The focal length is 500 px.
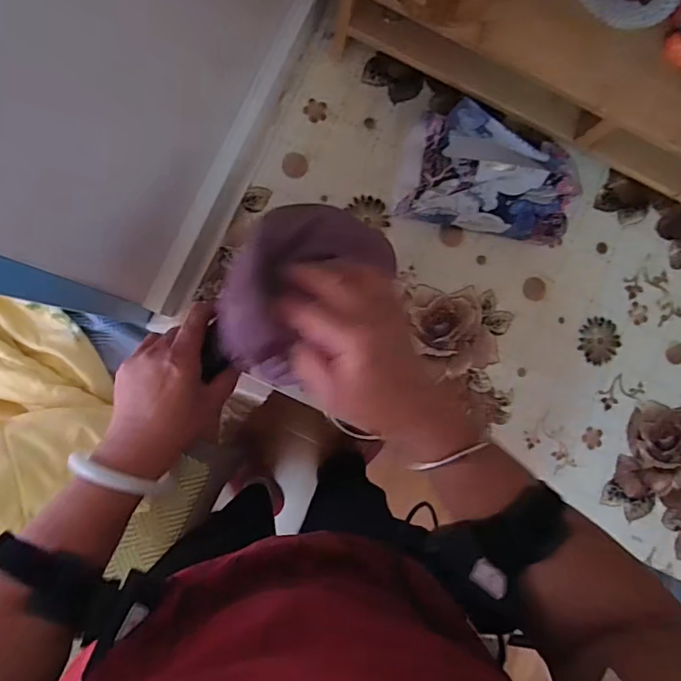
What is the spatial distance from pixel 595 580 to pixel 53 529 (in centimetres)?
34.8

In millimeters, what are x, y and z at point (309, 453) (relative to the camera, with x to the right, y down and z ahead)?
(-78, 280, 1248)

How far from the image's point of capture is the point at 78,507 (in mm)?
334

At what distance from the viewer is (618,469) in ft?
1.824

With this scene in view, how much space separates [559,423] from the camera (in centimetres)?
54.8

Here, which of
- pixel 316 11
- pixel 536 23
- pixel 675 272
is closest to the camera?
pixel 536 23

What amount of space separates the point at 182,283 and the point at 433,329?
10.22 inches

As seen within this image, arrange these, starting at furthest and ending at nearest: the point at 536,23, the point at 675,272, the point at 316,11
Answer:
the point at 675,272 > the point at 316,11 > the point at 536,23

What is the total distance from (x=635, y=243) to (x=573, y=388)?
17.8cm

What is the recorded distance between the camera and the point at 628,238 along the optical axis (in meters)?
0.558

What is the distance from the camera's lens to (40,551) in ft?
1.047

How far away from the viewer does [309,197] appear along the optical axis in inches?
20.45

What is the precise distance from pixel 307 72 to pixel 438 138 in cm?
16.2

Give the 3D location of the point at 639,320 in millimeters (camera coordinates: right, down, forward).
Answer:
(332, -22, 559)

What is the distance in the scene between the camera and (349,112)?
0.526 metres

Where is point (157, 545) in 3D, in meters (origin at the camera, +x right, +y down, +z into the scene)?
(-0.259, 0.290, 0.710)

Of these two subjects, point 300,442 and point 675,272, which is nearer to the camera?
point 675,272

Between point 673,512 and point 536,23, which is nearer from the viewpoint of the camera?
point 536,23

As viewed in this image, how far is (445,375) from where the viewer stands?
529mm

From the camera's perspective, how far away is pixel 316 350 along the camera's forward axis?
0.330 meters

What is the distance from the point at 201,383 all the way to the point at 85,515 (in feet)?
0.407

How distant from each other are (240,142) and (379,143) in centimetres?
14.9
